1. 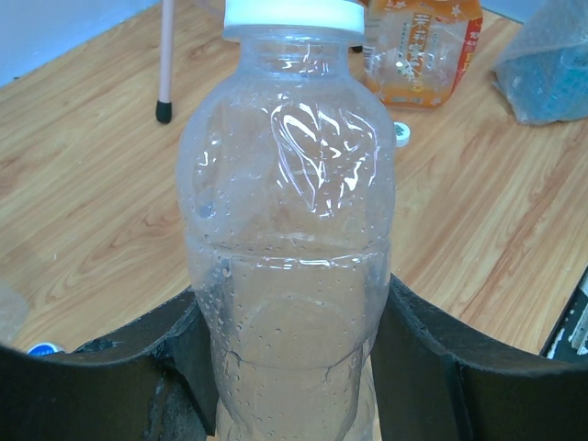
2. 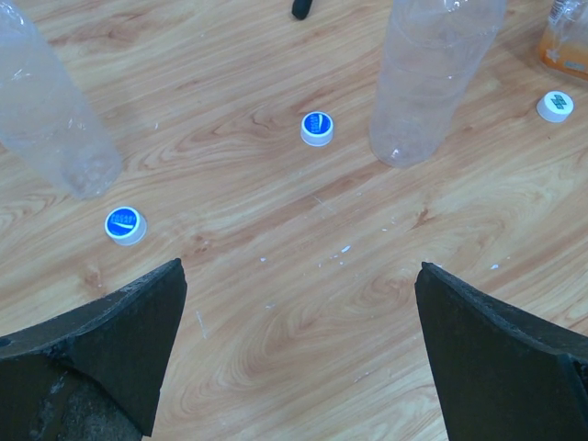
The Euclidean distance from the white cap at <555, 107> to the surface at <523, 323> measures 37.8 centimeters.
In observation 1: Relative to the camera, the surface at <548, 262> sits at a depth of 37.9 centimeters.
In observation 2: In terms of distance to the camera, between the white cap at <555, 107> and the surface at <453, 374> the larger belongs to the white cap at <555, 107>.
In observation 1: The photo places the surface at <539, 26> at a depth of 44.8 centimeters.
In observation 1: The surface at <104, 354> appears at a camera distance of 6.9 centimeters.
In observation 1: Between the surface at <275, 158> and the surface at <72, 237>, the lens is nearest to the surface at <275, 158>.
